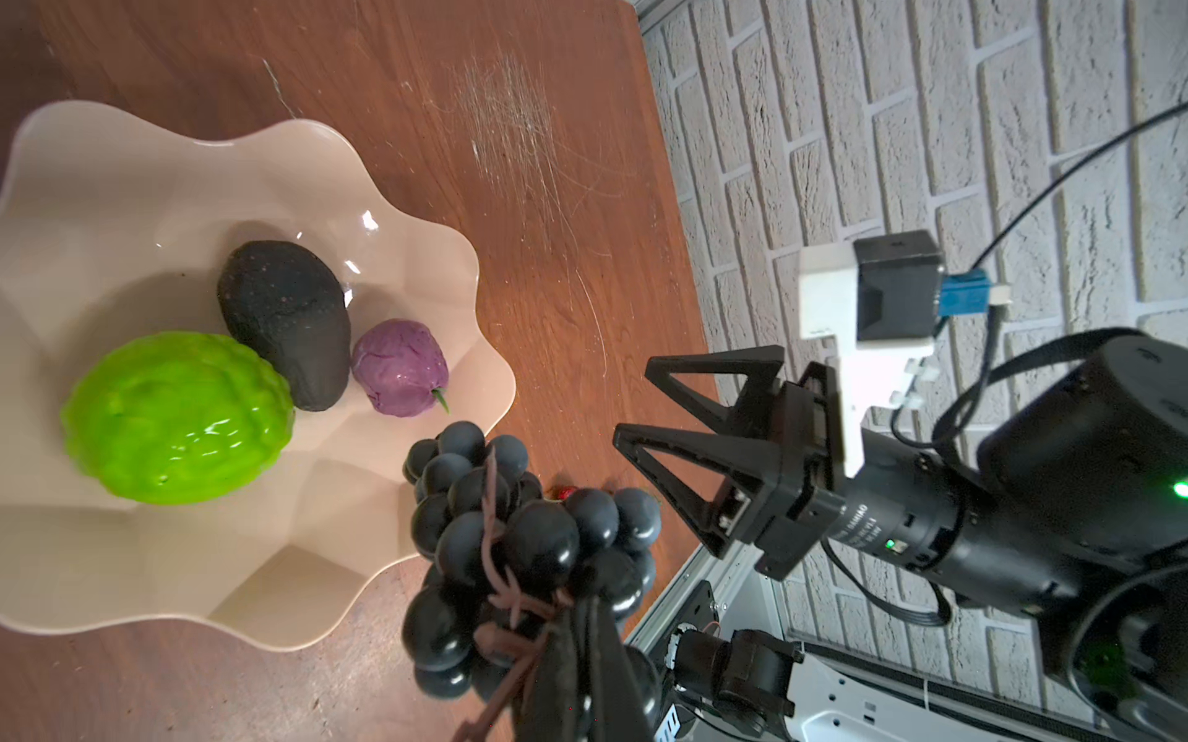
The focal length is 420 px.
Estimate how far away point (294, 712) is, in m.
0.258
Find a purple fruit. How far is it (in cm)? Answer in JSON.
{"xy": [398, 362], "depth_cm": 25.0}
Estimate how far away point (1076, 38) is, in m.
0.400
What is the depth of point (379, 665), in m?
0.295
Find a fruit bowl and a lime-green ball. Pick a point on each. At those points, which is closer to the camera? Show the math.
Fruit bowl: pixel (130, 207), depth ≈ 20.0 cm
Lime-green ball: pixel (179, 410), depth ≈ 17.6 cm
Compare the depths: 17.6 < 20.0
Closer to the camera: lime-green ball
